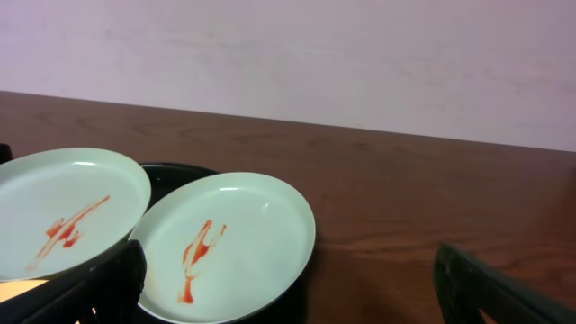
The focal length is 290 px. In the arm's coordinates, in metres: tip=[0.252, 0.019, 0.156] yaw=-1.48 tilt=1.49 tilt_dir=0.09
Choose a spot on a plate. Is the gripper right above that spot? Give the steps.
Plate: at (225, 234)
Spot straight below the gripper: below the image
Gap right in the image ≈ -0.059 m
Gap up in the image ≈ 0.164 m
Image right, in the arm's axes = (cos(yaw), sin(yaw)) = (cos(-1.48), sin(-1.48)) = (0.091, -0.996)
Image up, in the arm's axes = (-sin(yaw), cos(yaw)) = (0.996, 0.091)
Move = gap right × image right + gap up × image up = -0.059 × (0.091, -0.996) + 0.164 × (0.996, 0.091) = (0.158, 0.074) m
New position = tip + move = (0.252, 0.019) + (0.158, 0.074) = (0.410, 0.093) m
Length of the move = √(0.158² + 0.074²) = 0.174 m
Lined up (within 0.02 m)? 0.174 ≥ 0.02, so no
